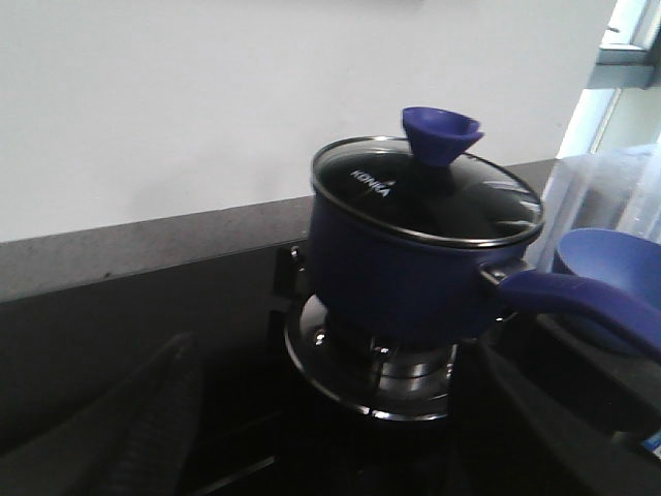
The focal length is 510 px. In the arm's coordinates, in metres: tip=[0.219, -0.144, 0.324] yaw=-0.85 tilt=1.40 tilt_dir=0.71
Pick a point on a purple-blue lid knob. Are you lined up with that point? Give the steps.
Purple-blue lid knob: at (439, 134)
Where the gripper would land if lowered straight down: below the image
Gap right in the image ≈ 0.072 m
Gap up in the image ≈ 0.228 m
Image right, in the arm's axes = (cos(yaw), sin(yaw)) = (cos(-0.85), sin(-0.85)) = (0.660, -0.751)
Image up, in the arm's axes = (-sin(yaw), cos(yaw)) = (0.751, 0.660)
Move = gap right * image right + gap up * image up = 0.072 * (0.660, -0.751) + 0.228 * (0.751, 0.660) = (0.219, 0.096) m
New position = tip + move = (0.219, -0.144) + (0.219, 0.096) = (0.438, -0.048) m
Distance to move = sqrt(0.219^2 + 0.096^2) = 0.239 m
Lined up (within 0.02 m)? 0.239 >= 0.02, so no
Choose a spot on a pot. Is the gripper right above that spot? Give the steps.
Pot: at (423, 227)
Where the gripper would land if lowered straight down: below the image
Gap right in the image ≈ 0.062 m
Gap up in the image ≈ 0.176 m
Image right, in the arm's axes = (cos(yaw), sin(yaw)) = (cos(-0.85), sin(-0.85)) = (0.660, -0.751)
Image up, in the arm's axes = (-sin(yaw), cos(yaw)) = (0.751, 0.660)
Move = gap right * image right + gap up * image up = 0.062 * (0.660, -0.751) + 0.176 * (0.751, 0.660) = (0.173, 0.070) m
New position = tip + move = (0.219, -0.144) + (0.173, 0.070) = (0.392, -0.074) m
Distance to move = sqrt(0.173^2 + 0.070^2) = 0.187 m
Lined up (within 0.02 m)? 0.187 >= 0.02, so no
